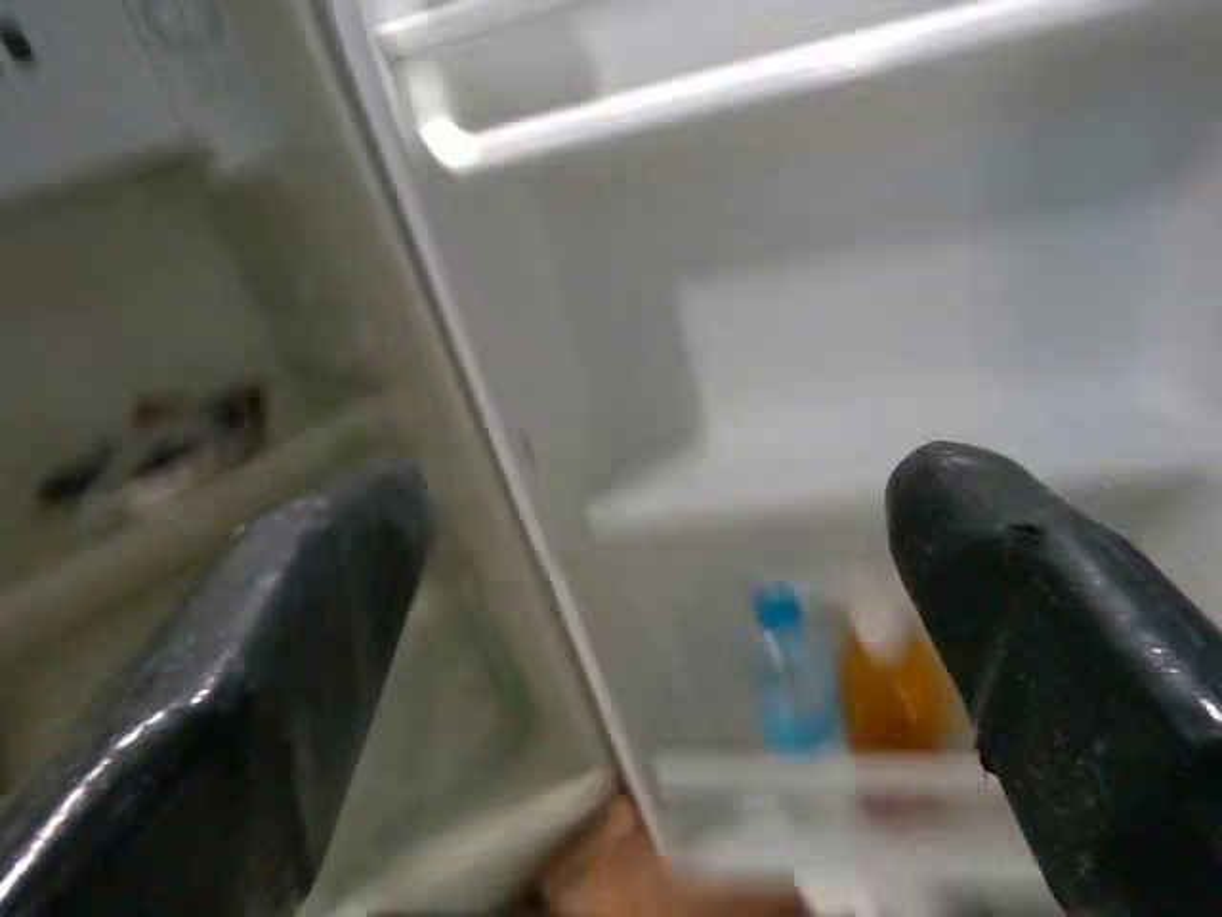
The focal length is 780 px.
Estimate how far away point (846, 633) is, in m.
0.500
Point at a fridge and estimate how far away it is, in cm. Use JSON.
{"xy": [655, 268], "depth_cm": 41.7}
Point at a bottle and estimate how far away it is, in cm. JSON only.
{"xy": [795, 667], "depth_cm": 50.0}
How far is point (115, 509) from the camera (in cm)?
48.1
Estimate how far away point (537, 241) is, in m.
0.399
